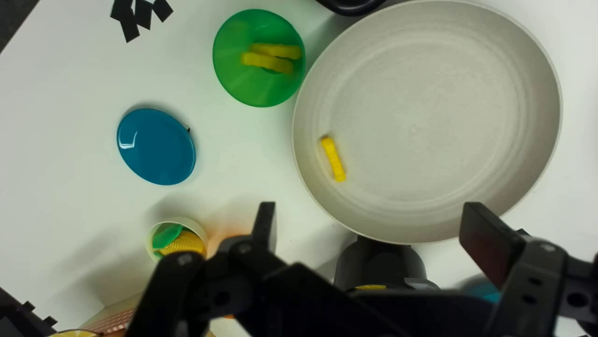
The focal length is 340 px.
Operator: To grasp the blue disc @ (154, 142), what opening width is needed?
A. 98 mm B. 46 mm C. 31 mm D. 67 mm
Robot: A. 98 mm
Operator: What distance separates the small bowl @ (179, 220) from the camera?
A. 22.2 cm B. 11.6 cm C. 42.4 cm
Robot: C. 42.4 cm
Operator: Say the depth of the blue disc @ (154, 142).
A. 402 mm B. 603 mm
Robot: A. 402 mm
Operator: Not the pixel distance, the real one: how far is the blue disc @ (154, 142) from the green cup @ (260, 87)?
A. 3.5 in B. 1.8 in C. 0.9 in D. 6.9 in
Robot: D. 6.9 in
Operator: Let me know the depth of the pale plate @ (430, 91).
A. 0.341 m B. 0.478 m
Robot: A. 0.341 m
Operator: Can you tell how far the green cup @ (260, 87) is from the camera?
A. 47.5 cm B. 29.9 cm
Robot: B. 29.9 cm
